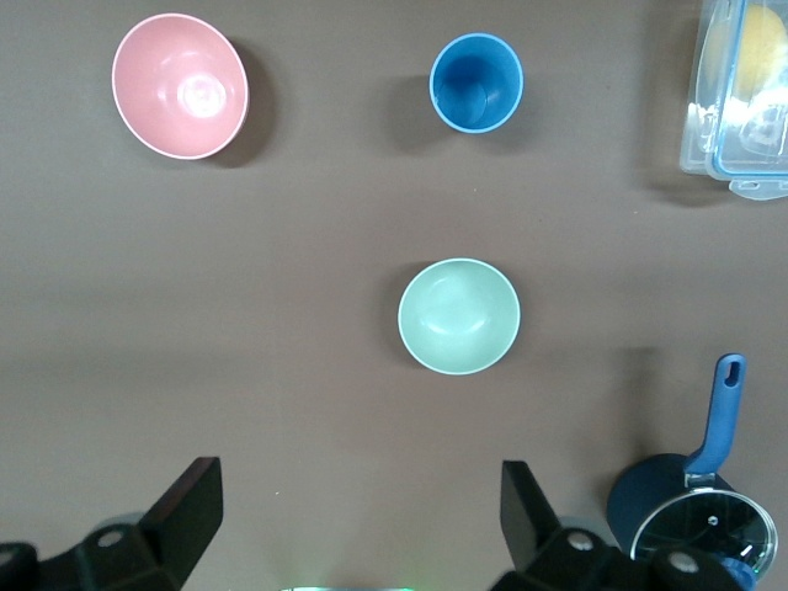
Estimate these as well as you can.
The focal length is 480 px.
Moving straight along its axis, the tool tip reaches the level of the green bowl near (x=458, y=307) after 41.1 cm.
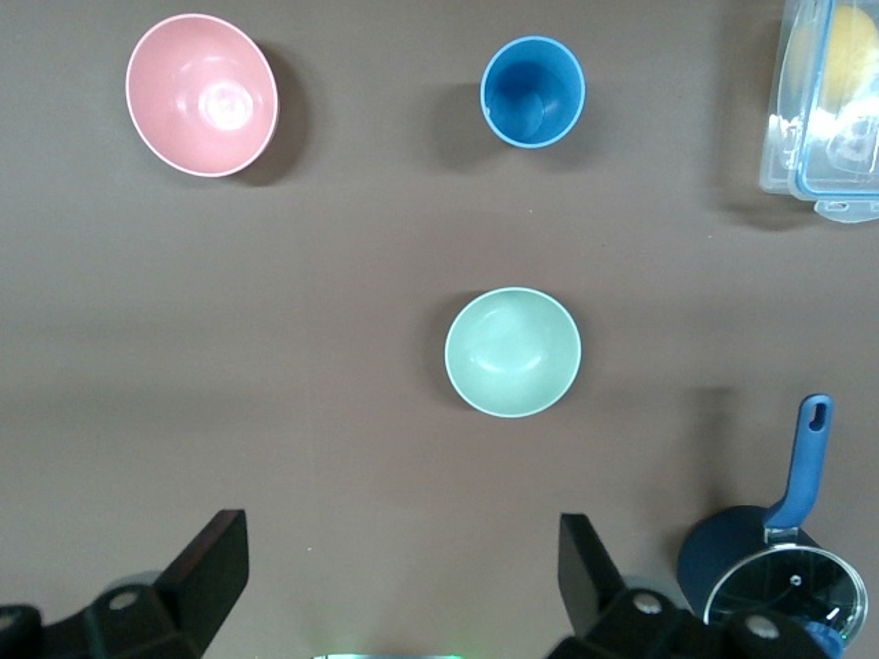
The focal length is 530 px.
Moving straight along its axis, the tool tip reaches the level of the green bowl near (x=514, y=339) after 41.1 cm.
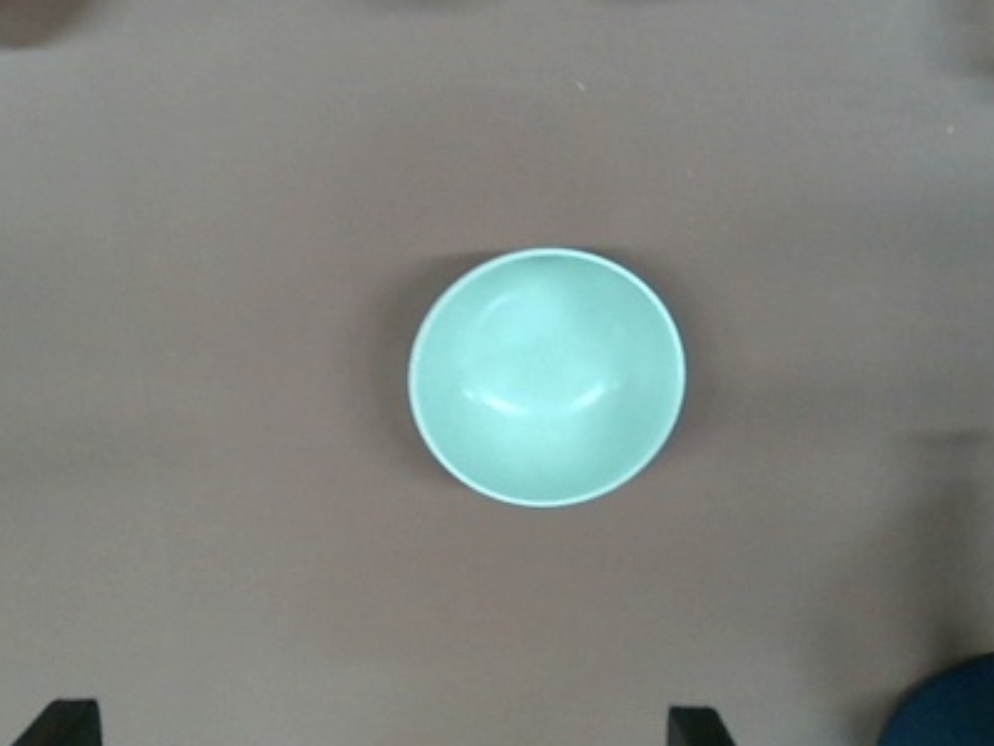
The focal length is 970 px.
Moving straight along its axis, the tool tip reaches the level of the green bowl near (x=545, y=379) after 36.1 cm.
